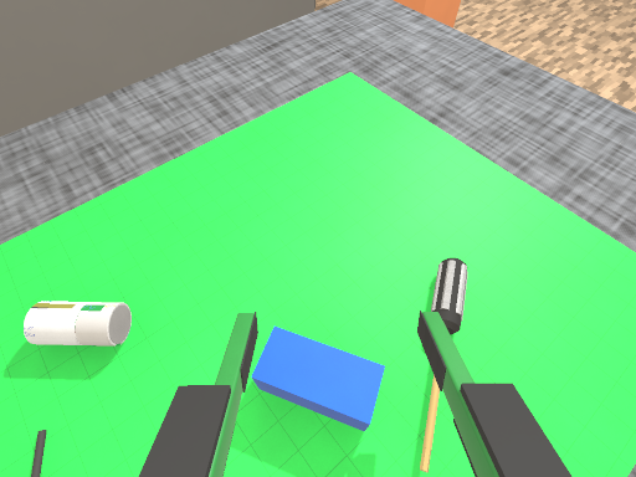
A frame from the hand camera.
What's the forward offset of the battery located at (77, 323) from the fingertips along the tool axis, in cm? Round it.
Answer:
3 cm
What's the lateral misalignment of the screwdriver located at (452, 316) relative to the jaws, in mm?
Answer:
Right 71 mm
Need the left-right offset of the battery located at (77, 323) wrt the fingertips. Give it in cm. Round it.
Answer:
Left 15 cm
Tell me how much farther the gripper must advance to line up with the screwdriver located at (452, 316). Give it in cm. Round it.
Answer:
3 cm
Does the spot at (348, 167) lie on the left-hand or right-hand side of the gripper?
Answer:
Right
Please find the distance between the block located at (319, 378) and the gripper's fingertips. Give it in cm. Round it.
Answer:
3 cm
